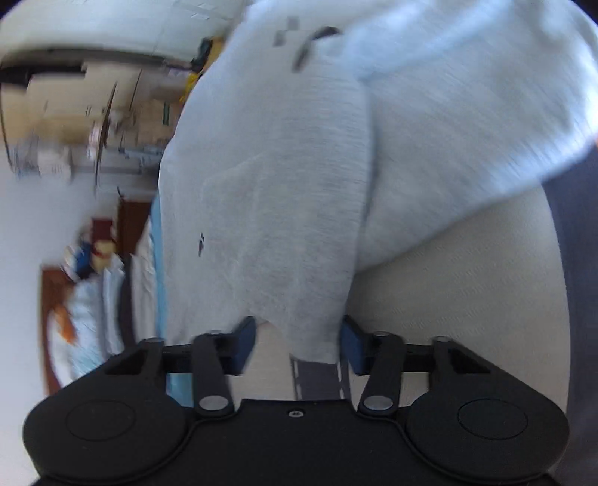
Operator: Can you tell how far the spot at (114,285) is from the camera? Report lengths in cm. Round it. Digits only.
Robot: 69
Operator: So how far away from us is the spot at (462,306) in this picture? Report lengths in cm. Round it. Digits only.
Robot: 11
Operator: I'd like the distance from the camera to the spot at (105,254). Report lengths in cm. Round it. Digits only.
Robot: 136
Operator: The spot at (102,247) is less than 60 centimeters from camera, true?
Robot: no
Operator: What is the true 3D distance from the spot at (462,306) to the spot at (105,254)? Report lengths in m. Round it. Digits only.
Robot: 1.72
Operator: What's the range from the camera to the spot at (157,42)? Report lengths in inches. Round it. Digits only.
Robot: 44
